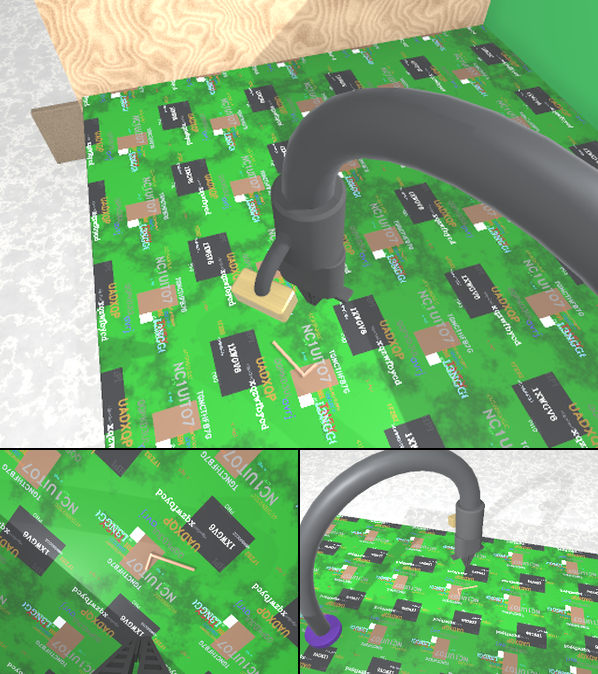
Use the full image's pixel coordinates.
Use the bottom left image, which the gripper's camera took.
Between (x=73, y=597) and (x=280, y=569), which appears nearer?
(x=280, y=569)

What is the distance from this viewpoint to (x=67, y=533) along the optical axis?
9.32 inches

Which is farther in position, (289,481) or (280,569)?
(280,569)

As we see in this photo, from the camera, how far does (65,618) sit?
262 millimetres

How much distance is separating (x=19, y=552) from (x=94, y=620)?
14.1 cm

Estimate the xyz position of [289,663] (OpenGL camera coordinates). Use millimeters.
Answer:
(203, -146, -241)

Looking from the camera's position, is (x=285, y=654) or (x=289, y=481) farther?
(x=285, y=654)

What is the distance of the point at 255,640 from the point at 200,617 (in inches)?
3.38

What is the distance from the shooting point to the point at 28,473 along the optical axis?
0.744 ft

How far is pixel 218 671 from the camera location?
0.835 ft

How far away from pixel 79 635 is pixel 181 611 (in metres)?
0.16

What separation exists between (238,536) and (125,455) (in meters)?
0.17

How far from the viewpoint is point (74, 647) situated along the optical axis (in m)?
0.27

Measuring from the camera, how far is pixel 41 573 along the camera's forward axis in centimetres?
25.2

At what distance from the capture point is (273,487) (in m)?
0.20

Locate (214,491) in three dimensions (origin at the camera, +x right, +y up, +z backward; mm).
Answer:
(80, 86, -208)

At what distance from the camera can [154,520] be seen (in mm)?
222

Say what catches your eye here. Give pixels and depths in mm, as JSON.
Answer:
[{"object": "hex key", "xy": [167, 561], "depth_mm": 227}]
